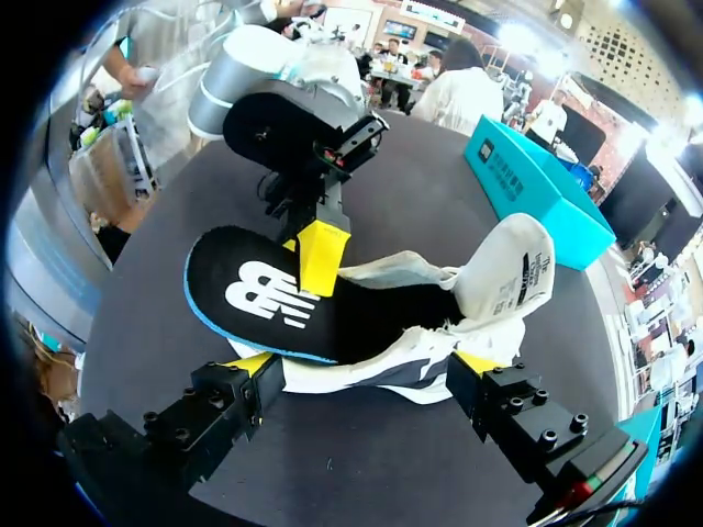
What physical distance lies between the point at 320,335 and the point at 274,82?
0.174 meters

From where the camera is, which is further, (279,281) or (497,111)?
(497,111)

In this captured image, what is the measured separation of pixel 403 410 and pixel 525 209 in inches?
14.55

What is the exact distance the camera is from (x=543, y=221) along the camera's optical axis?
29.2 centimetres

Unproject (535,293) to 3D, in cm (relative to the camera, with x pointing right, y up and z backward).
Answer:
(8.1, -1.1, -9.0)

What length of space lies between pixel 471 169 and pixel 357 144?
0.493 meters

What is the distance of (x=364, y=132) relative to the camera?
13.2 cm

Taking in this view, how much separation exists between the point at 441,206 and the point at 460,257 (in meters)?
0.110

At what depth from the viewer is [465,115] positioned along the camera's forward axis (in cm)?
83.3

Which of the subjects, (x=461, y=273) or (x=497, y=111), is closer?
(x=461, y=273)

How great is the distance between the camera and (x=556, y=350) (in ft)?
0.845

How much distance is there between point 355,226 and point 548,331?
1.130 ft

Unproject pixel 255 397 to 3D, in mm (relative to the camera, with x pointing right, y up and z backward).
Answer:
(-43, -49, -71)

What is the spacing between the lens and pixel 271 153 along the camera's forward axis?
0.151 metres

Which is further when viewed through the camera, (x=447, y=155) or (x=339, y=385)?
(x=447, y=155)

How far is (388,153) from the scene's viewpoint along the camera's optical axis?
0.452 m

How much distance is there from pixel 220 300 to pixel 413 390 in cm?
16.7

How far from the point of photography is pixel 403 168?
0.426 metres

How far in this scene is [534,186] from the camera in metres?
0.304

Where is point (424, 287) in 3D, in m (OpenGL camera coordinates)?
(0.044, -0.013, -0.171)

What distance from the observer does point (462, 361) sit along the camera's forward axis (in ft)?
0.306

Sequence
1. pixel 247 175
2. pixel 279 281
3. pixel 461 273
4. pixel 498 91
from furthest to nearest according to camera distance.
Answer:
pixel 498 91 > pixel 247 175 > pixel 461 273 > pixel 279 281

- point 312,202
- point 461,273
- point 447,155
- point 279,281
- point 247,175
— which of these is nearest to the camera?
point 279,281
